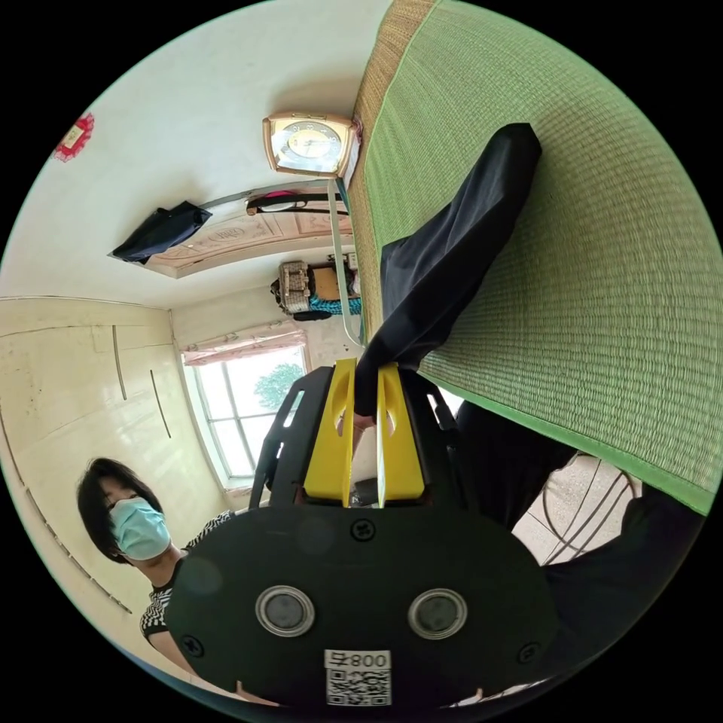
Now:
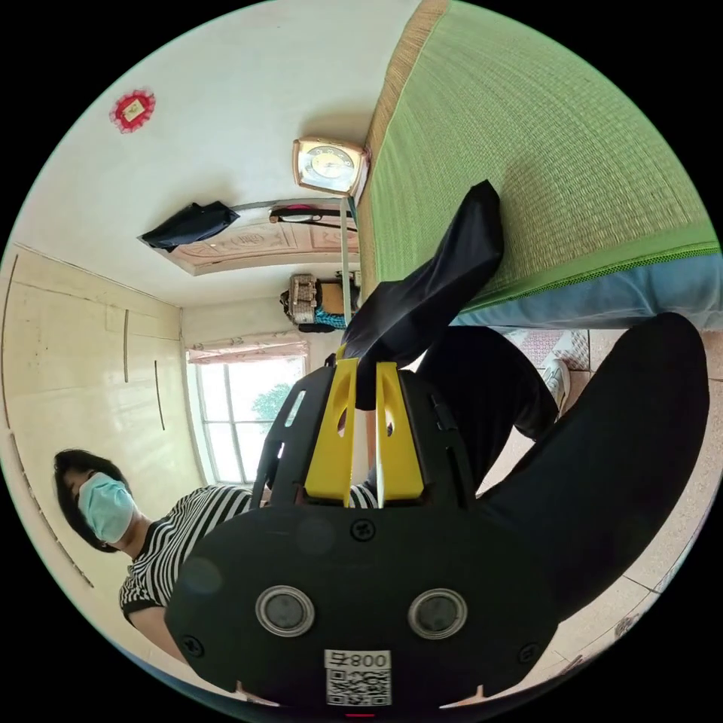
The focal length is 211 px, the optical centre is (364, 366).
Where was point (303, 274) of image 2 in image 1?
[292, 262]
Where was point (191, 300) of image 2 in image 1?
[179, 301]
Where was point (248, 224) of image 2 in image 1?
[224, 220]
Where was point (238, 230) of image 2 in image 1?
[214, 227]
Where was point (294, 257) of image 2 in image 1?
[281, 245]
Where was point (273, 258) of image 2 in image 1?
[257, 249]
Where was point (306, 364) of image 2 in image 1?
[305, 353]
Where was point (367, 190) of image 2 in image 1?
[360, 169]
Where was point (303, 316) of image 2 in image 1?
[297, 306]
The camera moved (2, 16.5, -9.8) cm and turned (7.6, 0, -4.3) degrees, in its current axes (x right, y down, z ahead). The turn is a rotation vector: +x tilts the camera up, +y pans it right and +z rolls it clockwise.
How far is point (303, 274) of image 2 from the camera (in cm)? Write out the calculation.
Match in image 1: (292, 262)
Lens distortion: too large to triangulate
Estimated depth ≈ 207.8 cm
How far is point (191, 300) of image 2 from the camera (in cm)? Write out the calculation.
Match in image 1: (179, 301)
Lens distortion: too large to triangulate
Estimated depth ≈ 235.0 cm
